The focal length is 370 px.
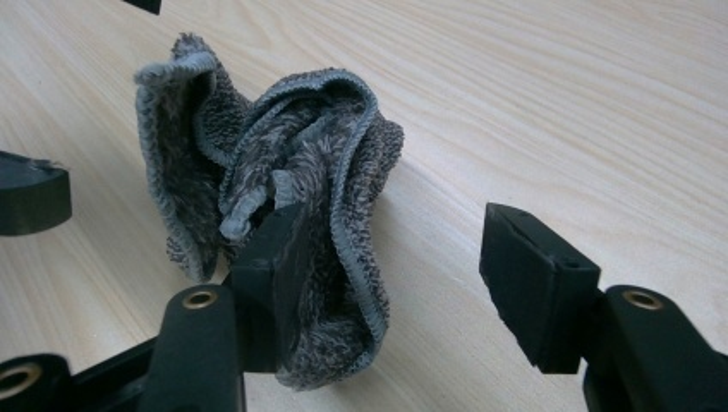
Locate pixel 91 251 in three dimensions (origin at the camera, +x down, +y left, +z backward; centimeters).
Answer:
(2.3, 13.7, -18.6)

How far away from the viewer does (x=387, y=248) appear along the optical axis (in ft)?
0.583

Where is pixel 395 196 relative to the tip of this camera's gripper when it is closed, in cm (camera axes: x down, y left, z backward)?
(-1.1, -0.8, -7.9)

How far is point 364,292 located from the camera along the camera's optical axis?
0.326 feet

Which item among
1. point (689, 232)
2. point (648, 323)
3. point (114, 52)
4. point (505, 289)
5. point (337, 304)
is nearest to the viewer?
point (648, 323)

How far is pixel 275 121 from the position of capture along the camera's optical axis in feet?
0.381

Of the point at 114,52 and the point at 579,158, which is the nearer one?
the point at 579,158

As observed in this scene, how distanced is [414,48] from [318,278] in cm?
18.9

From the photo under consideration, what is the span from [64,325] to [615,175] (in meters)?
0.275

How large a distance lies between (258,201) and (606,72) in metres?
0.231

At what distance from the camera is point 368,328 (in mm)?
116

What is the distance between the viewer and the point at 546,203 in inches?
7.26

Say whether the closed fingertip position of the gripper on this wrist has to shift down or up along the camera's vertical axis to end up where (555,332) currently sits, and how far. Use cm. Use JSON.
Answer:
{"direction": "down", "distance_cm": 1.8}

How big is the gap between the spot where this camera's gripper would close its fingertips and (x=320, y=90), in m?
0.049

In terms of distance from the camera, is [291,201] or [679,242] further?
[679,242]

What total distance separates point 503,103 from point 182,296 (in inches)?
8.04

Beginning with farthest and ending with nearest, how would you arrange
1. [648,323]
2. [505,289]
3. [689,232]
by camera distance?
1. [689,232]
2. [505,289]
3. [648,323]

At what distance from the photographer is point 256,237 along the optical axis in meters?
0.078

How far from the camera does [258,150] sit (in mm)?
106

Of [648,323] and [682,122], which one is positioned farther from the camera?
[682,122]

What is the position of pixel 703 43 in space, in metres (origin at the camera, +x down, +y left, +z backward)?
(-0.101, -0.212, -0.232)

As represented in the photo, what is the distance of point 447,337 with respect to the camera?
15.7 centimetres

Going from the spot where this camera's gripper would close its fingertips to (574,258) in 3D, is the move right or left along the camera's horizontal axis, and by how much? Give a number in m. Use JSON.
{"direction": "right", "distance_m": 0.033}

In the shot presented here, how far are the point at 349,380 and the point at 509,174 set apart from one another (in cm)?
12.7

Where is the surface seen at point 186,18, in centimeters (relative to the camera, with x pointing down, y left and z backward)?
(-14.1, 13.3, -27.8)

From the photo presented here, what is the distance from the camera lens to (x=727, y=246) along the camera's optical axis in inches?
6.63

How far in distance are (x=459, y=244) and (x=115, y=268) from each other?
6.56 inches
